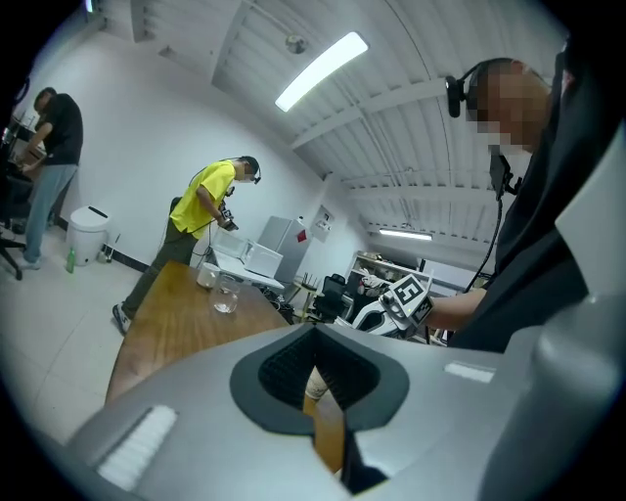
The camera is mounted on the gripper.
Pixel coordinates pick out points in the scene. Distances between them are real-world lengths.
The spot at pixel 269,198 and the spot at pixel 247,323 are 2.08 m apart.
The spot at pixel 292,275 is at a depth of 2.15 m.
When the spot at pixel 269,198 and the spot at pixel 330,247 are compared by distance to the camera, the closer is the spot at pixel 269,198.
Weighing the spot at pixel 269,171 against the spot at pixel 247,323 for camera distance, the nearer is the spot at pixel 247,323.
